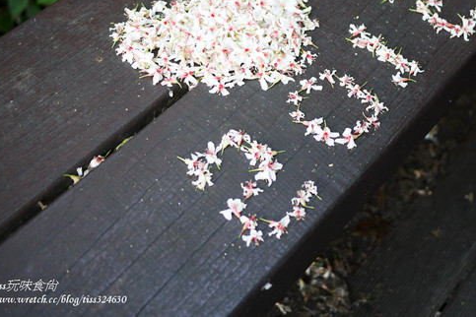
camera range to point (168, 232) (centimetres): 73.2
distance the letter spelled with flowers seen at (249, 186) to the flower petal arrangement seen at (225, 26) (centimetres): 20.0
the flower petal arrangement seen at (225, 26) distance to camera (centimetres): 84.5
